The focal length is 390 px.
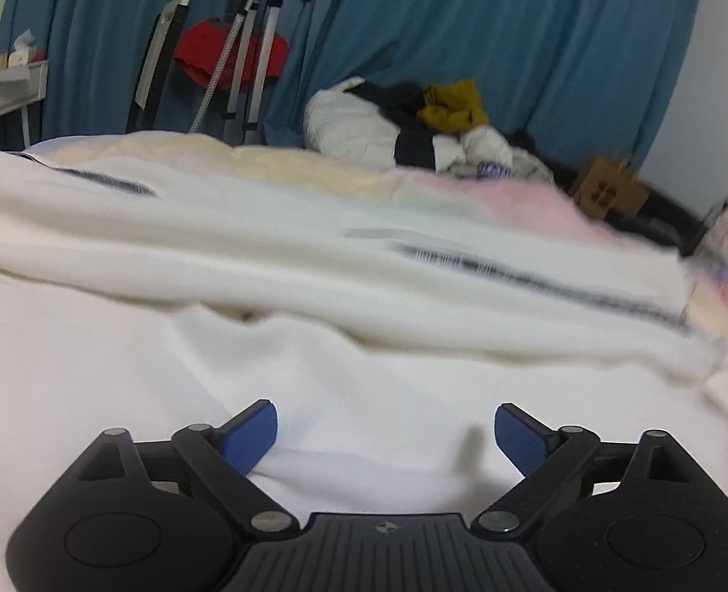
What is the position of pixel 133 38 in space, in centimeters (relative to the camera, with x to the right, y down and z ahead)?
(-92.0, -102.4, 108.2)

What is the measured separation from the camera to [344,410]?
0.631 ft

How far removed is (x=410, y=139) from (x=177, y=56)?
0.921 meters

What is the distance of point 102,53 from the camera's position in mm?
1075

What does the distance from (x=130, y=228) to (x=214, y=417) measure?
135 millimetres

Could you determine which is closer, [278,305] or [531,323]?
[278,305]

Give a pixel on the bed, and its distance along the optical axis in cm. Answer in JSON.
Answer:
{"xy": [513, 196], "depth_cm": 58.2}

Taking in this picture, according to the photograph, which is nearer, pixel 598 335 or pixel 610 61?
pixel 598 335

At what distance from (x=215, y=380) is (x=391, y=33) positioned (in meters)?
1.564

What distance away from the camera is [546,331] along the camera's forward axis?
261mm

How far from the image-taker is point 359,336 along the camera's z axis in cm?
22.8

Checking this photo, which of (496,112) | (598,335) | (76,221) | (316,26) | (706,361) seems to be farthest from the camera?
(496,112)

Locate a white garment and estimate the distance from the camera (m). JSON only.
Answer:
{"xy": [330, 369], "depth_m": 0.204}

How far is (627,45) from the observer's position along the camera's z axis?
4.358 feet

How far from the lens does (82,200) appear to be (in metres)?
0.206

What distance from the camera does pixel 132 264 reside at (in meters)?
0.203

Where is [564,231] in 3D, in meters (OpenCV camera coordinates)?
(0.297, -0.100, 0.521)

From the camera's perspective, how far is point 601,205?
156.5 cm

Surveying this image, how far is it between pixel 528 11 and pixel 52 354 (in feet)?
6.284

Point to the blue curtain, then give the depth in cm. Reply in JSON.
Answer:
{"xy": [539, 30], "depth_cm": 132.2}
